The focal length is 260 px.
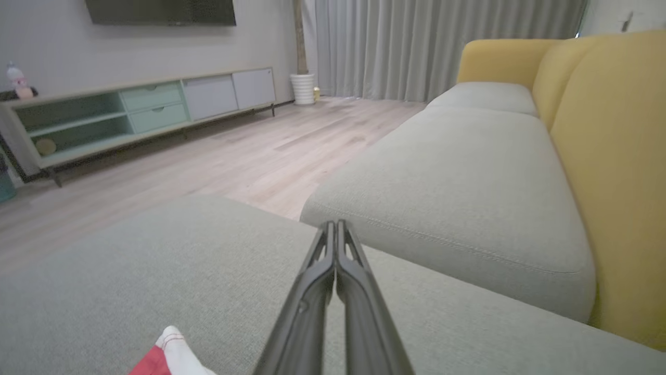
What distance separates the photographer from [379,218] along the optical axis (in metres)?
0.506

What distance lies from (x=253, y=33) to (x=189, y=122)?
4.598 feet

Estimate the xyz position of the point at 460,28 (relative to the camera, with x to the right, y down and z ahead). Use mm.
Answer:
(1428, -2026, 2816)

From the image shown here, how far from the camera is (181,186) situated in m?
1.441

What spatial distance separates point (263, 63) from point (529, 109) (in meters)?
2.743

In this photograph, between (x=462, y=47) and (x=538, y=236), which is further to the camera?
(x=462, y=47)

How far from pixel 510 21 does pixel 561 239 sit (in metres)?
3.286

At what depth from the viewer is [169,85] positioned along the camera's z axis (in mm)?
1885

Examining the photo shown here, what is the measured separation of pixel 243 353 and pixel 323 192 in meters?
0.402

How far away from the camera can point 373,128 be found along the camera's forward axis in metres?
2.324

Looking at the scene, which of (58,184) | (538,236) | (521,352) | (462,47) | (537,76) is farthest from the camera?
(462,47)

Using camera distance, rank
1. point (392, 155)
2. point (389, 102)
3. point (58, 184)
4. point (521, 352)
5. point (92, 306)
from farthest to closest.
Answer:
point (389, 102)
point (58, 184)
point (392, 155)
point (92, 306)
point (521, 352)

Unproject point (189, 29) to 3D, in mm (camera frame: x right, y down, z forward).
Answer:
(-1265, -1569, 2193)

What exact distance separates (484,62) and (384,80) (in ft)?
5.029

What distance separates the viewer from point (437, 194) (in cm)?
52.1

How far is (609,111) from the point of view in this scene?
55.3cm

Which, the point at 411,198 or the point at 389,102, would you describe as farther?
the point at 389,102

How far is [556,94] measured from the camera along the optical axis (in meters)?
1.111

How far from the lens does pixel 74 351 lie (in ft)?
0.808

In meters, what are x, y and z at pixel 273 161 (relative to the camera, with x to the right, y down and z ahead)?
(-0.397, -0.317, 1.717)

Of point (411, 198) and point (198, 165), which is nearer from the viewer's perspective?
point (411, 198)

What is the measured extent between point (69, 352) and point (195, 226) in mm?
230

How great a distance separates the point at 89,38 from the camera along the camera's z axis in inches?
64.68
